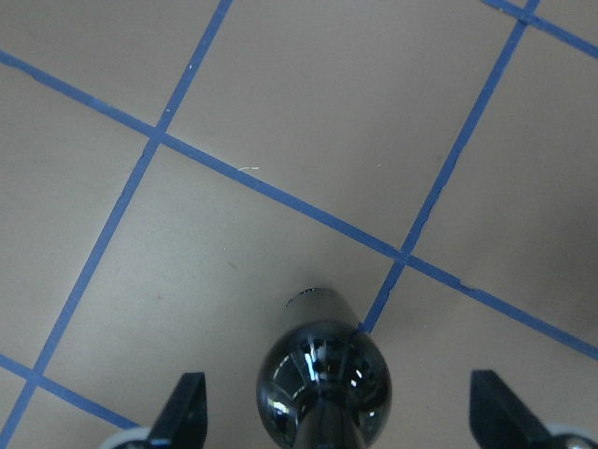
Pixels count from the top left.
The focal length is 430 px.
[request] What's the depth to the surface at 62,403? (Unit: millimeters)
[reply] That's 381 mm.
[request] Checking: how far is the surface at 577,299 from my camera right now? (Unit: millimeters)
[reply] Estimated at 379 mm.
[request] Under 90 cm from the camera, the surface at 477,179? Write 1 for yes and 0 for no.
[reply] 1
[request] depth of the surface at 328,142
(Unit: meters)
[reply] Its depth is about 0.381 m.
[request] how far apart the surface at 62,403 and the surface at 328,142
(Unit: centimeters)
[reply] It comes to 33.0 cm.
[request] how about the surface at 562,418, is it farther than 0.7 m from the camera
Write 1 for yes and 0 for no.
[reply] 0
